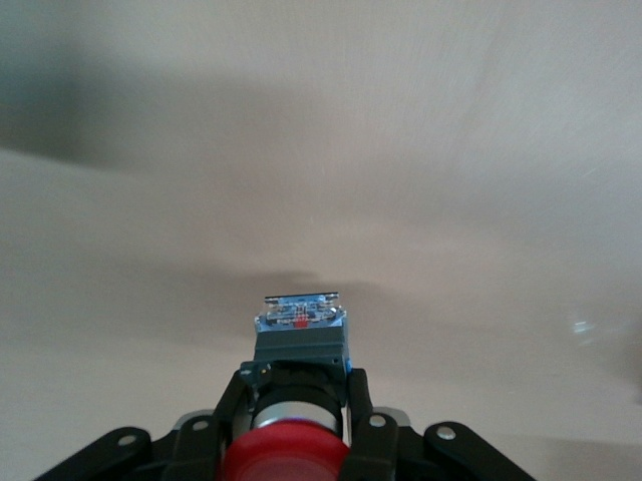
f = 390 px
farther object (the red button at <286, 458> | the surface at <466, 395>) = the surface at <466, 395>
distance from camera to the surface at <82, 193> = 175mm
depth reading for the surface at <227, 298> = 198mm
the surface at <127, 413> distance to camera = 223mm
farthest of the surface at <528, 446> and the surface at <332, 369> = the surface at <528, 446>
Euclidean distance the surface at <528, 446> to the red button at <286, 458> = 211mm
range to the surface at <356, 427> = 118mm
